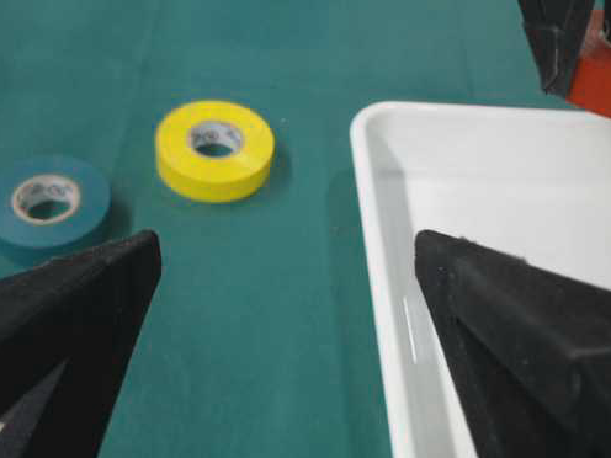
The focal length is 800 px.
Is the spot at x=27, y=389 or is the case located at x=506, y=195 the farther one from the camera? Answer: The case located at x=506, y=195.
